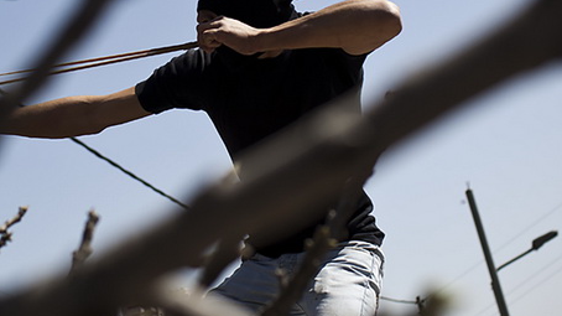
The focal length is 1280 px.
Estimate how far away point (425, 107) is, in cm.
120.2
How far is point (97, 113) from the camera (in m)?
3.035
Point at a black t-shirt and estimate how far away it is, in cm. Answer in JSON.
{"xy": [263, 108], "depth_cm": 287.9}
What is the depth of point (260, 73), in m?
2.913
